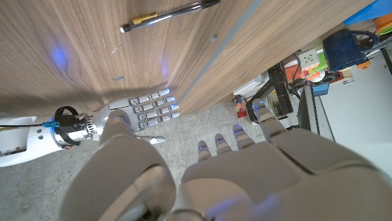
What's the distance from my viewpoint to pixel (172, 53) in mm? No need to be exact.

Estimated at 274 millimetres.

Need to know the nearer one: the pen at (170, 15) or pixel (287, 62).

The pen at (170, 15), it seems.

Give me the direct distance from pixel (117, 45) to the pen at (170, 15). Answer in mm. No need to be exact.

It comes to 102 millimetres.

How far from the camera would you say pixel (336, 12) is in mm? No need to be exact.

Somewhere near 270 millimetres.

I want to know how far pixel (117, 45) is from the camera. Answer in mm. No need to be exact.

Around 222 millimetres.

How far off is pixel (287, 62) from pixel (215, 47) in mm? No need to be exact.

I'd say 423 millimetres.

